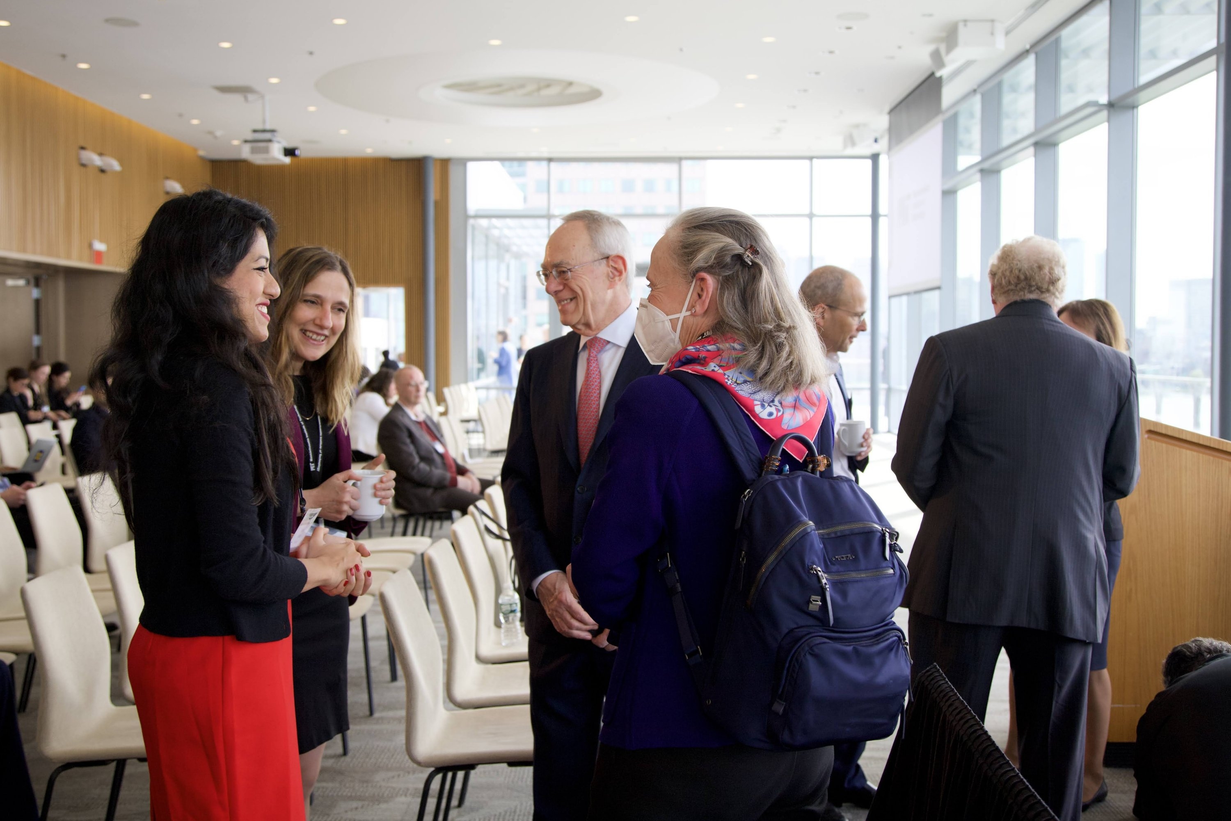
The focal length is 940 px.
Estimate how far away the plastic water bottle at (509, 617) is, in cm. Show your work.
Endpoints: (507, 588), (512, 645)
Real span ≈ 22.4 cm
Span in pixels = √((512 − 507)² + (645 − 588)²) = 57 px
Distance from the camera = focal length × real span / span in pixels = 940 × 22.4 / 57 = 369.4 cm
